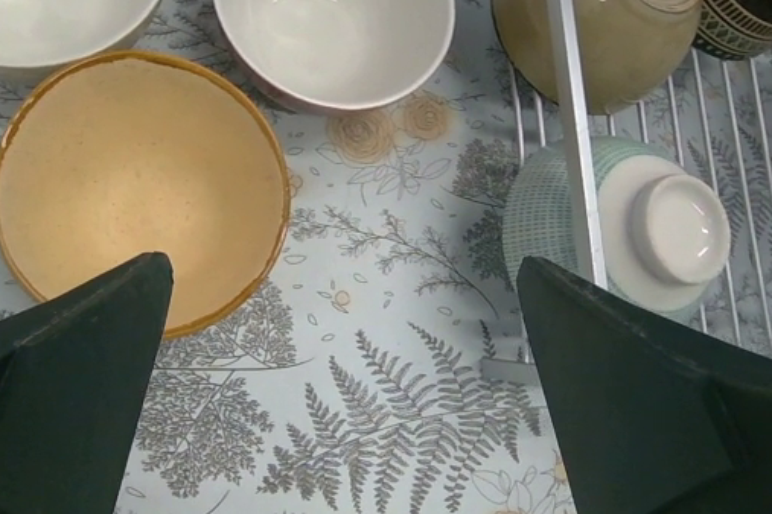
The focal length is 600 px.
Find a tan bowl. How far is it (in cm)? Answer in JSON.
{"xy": [136, 152], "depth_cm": 27.7}
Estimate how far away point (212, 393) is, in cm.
28.3
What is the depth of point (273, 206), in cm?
24.9
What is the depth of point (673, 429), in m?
0.079
